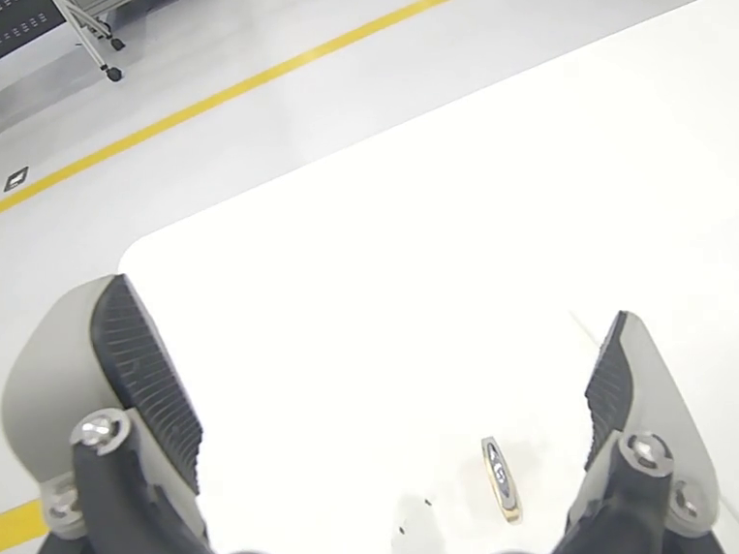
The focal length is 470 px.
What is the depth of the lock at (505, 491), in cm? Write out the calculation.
True span ≈ 5.2 cm
Endpoints: (487, 437), (515, 522)
Span in the image = √((515 - 487)² + (522 - 437)²) = 89 px
Depth = focal length · true span / span in the image = 470 · 5.2 / 89 = 27.5 cm
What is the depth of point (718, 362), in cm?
29.1
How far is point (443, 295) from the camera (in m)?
0.37
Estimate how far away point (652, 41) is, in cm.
44.4
